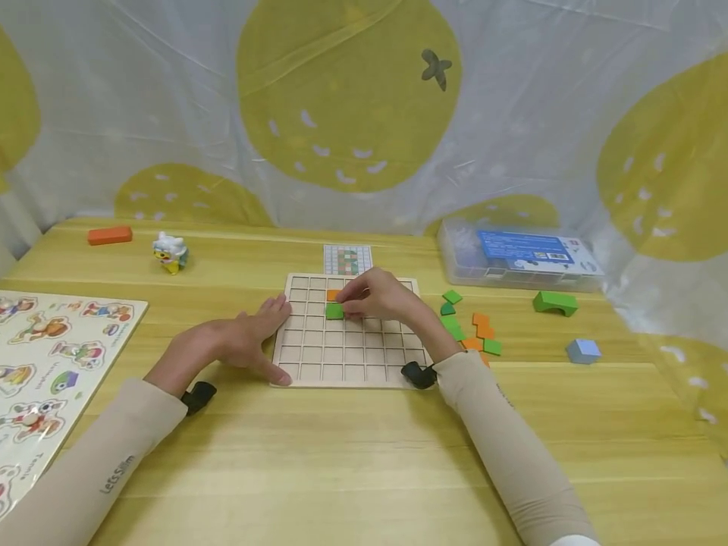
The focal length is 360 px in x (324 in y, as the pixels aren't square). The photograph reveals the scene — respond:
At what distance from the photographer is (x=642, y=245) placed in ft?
2.014

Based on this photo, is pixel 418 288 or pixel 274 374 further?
pixel 418 288

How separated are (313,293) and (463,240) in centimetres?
30.7

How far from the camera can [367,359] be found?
1.665ft

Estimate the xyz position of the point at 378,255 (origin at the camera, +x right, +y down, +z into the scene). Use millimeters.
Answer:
(27, -36, 678)

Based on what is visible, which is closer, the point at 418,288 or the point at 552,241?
the point at 418,288

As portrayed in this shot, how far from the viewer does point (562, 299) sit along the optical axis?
1.944 ft

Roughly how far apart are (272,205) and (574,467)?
63.2 centimetres

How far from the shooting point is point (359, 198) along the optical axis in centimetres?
66.0

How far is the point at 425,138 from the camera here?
58.1 cm

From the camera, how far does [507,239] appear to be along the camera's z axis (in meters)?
0.688

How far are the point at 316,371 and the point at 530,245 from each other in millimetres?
477

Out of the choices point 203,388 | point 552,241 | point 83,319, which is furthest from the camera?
point 552,241

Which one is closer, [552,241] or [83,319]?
[83,319]

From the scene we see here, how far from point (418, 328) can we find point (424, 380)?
3.44 inches

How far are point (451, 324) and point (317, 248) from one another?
0.291 meters

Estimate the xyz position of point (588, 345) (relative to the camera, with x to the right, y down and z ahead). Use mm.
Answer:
(339, 122, 538)

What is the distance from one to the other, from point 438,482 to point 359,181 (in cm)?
50.5

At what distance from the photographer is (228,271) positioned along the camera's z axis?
1.969 ft

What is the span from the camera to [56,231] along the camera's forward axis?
63.1cm

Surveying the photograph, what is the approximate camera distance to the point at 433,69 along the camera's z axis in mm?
504

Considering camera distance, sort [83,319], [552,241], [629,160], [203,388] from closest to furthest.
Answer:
[203,388], [83,319], [629,160], [552,241]

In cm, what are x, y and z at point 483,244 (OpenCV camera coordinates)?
(22.3, -5.8, 66.3)
